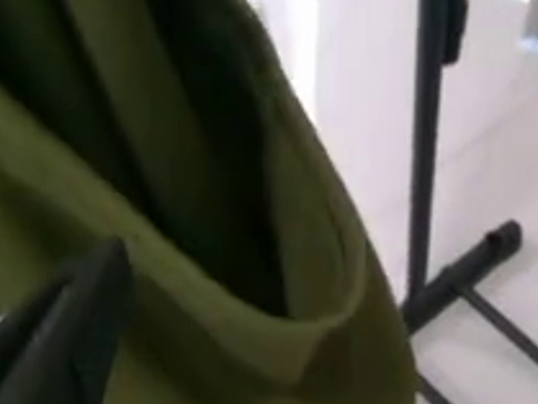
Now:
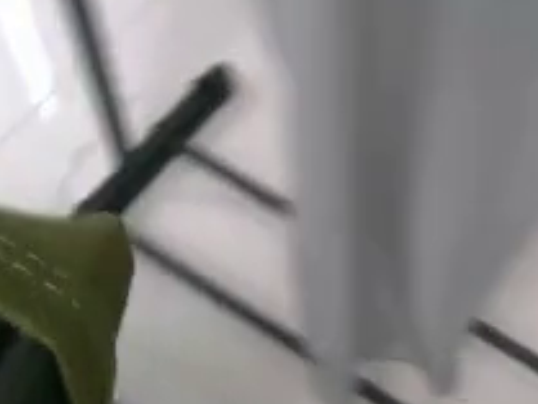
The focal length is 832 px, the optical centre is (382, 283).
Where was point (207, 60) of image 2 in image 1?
[499, 217]
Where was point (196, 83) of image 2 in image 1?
[487, 236]
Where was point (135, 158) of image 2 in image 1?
[427, 293]
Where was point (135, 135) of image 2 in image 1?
[431, 269]
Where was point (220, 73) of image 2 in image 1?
[506, 230]
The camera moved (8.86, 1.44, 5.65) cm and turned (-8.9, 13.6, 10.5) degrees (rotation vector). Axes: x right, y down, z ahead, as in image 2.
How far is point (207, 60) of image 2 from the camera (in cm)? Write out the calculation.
In image 1: (499, 217)
Lens distortion: small
With the camera's turn undone = (499, 217) rotated by (8.9, -13.6, -10.5) degrees = (275, 82)
Disparity in x = 275 − 207 = 68 px
Pixels from centre = 275 − 382 = -107 px
Depth = (focal length × move right − pixels from centre × move ahead) / disparity = (832 × 8.86 − (-107) × 5.65) / 68 = (7371.52 − (-604.55)) / 68 = 7976.07 / 68 = 117.3 cm
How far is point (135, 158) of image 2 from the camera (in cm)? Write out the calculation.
In image 1: (427, 293)
Lens distortion: small
With the camera's turn undone = (427, 293) rotated by (8.9, -13.6, -10.5) degrees = (217, 172)
Disparity in x = 217 − 135 = 82 px
Pixels from centre = 217 − 382 = -165 px
Depth = (focal length × move right − pixels from centre × move ahead) / disparity = (832 × 8.86 − (-165) × 5.65) / 82 = (7371.52 − (-932.25)) / 82 = 8303.77 / 82 = 101.3 cm
